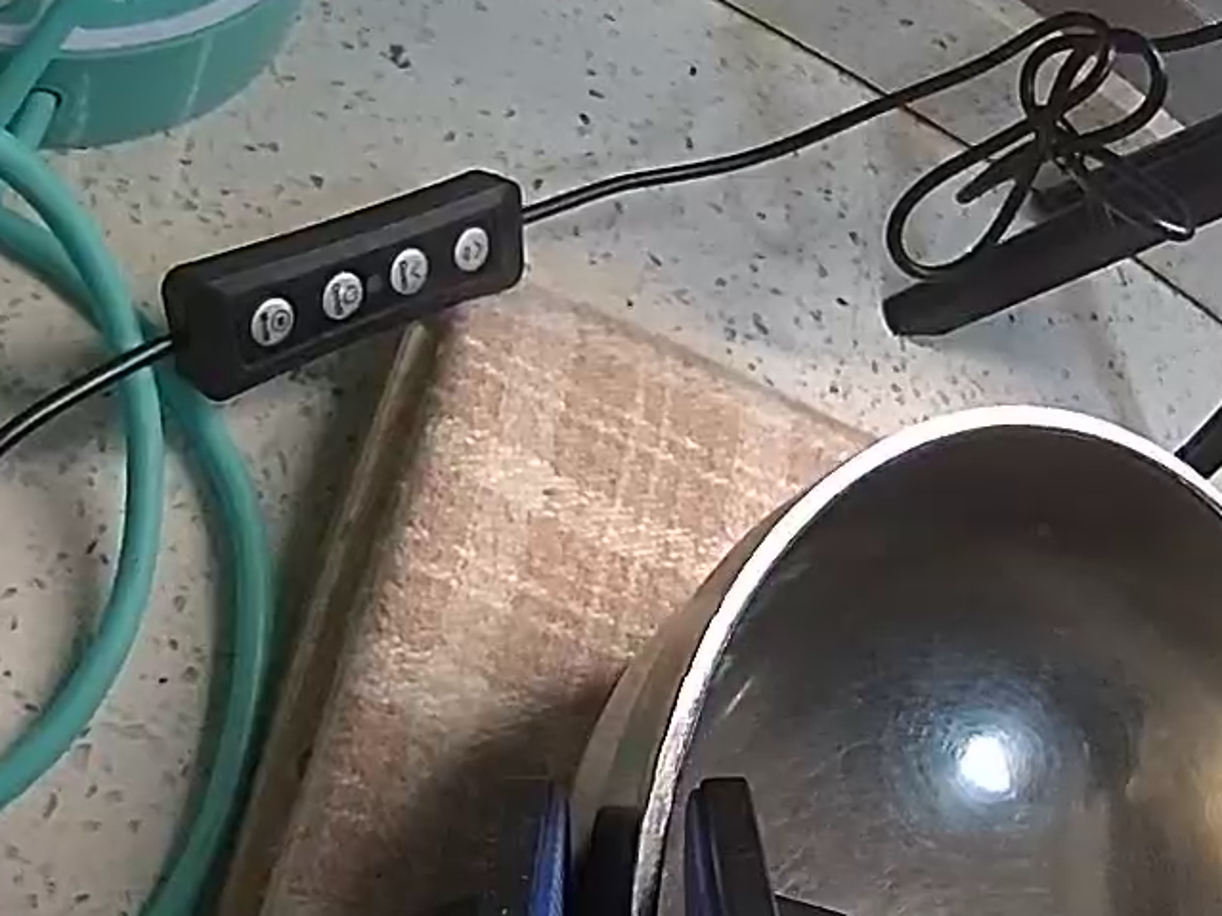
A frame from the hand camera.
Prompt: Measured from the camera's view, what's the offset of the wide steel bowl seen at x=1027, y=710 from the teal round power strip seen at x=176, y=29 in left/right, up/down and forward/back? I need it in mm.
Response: right by 150, then down by 124, then back by 19

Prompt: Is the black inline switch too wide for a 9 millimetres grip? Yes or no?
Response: yes

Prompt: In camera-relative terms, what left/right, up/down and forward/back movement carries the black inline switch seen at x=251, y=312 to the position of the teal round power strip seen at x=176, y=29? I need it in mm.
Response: left by 25, then up by 59, then forward by 18

